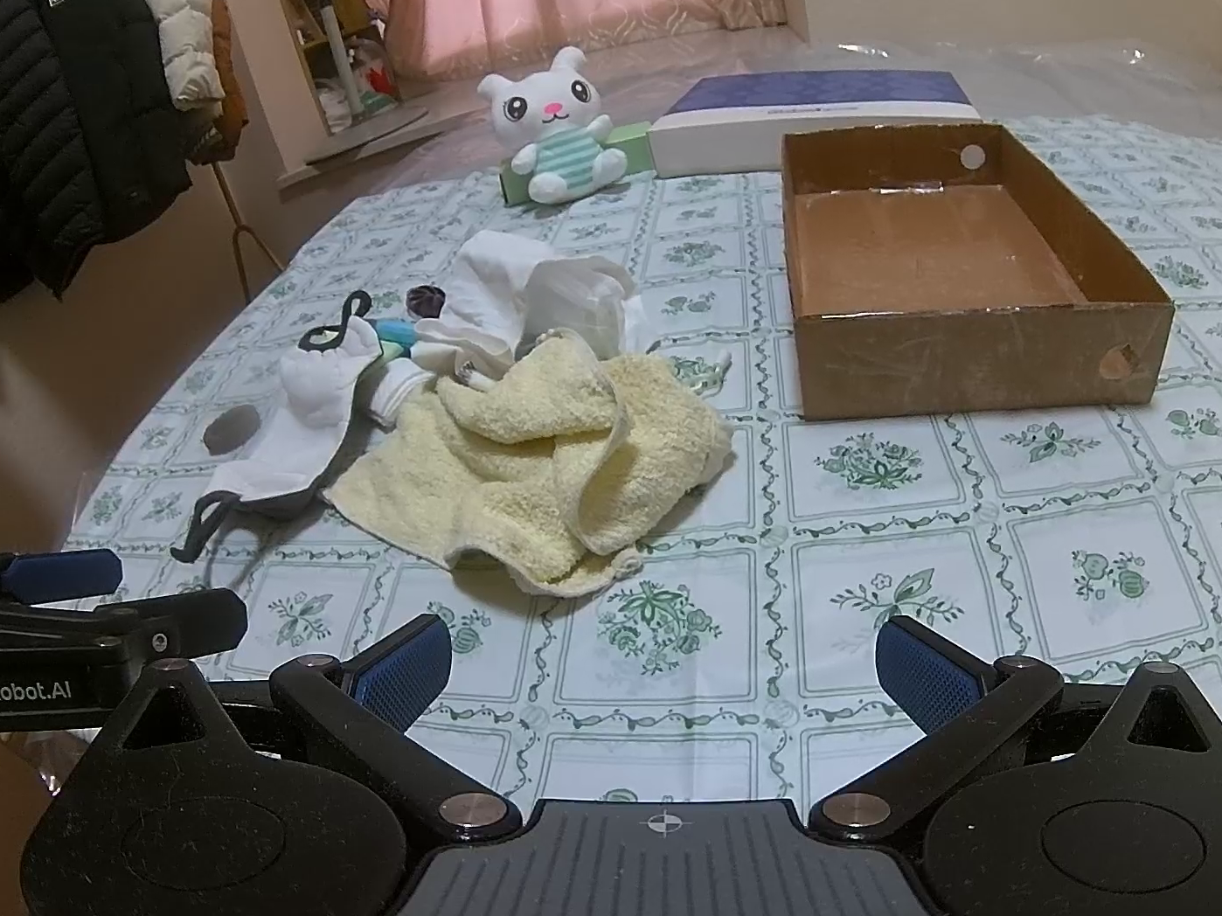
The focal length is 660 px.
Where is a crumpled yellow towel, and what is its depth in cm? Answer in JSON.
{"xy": [544, 455], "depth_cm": 30.8}
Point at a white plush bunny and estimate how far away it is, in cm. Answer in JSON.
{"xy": [561, 128], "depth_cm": 62.8}
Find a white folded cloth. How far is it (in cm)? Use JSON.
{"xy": [535, 298], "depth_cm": 38.0}
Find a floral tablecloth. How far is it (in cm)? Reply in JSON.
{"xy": [1016, 525], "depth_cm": 26.5}
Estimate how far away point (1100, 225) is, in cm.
33.3
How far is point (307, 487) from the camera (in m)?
0.350
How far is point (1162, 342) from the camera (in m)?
0.269
